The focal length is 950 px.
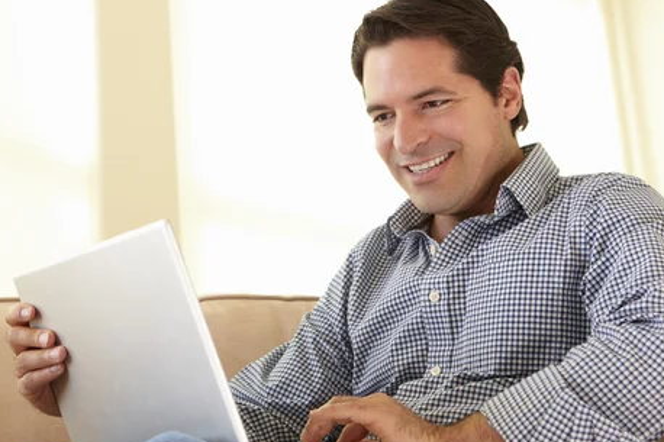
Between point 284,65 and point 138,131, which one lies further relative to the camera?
point 284,65

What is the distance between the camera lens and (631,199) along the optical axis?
1.28 metres

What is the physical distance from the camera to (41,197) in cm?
227

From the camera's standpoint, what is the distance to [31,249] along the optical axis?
2.23 metres

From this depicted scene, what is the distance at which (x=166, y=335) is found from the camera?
978mm

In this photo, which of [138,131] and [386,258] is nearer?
[386,258]

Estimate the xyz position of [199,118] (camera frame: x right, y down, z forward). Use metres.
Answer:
(-0.37, -0.28, 2.63)

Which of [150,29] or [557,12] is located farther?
[557,12]

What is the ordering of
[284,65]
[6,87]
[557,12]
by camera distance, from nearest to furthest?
[6,87]
[284,65]
[557,12]

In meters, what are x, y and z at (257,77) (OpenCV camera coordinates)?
(-0.22, -0.42, 2.80)

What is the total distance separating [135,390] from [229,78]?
1756 millimetres

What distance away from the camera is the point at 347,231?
301cm

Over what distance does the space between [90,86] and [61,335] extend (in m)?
1.32

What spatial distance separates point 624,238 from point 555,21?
9.83ft

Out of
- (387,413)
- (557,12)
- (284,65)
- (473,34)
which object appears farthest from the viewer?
(557,12)

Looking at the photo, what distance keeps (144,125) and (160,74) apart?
0.51 feet

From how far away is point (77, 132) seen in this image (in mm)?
2357

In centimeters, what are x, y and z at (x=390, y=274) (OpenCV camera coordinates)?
(10, 9, 161)

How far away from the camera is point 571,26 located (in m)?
4.11

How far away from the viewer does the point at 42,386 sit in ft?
4.15

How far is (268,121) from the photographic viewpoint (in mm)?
2804

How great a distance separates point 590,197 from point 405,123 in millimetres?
345

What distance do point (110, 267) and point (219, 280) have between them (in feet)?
5.21
